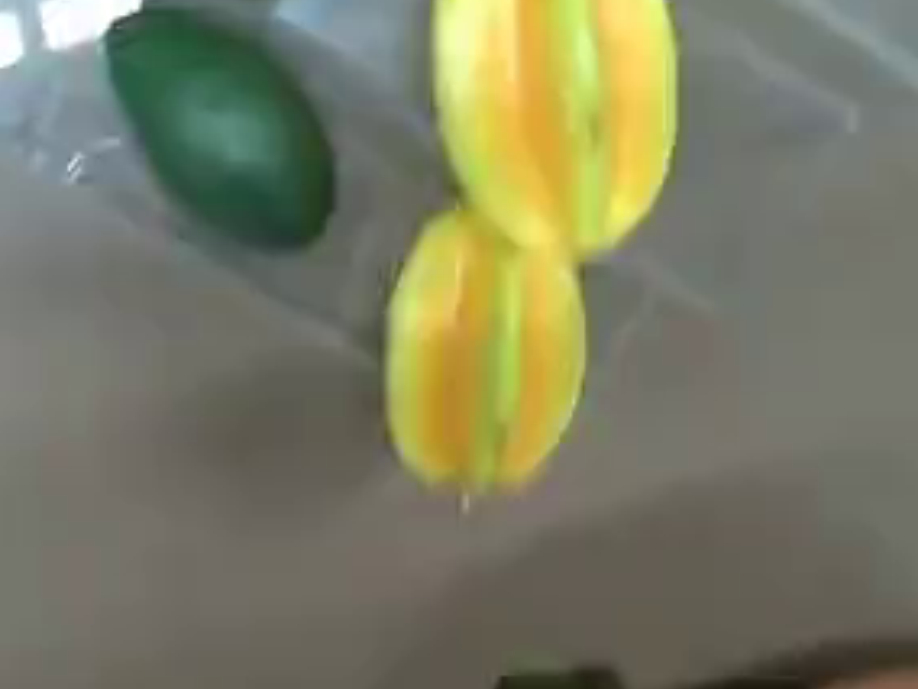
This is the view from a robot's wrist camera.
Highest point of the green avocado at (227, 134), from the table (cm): 8.2
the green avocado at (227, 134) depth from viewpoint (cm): 40.3
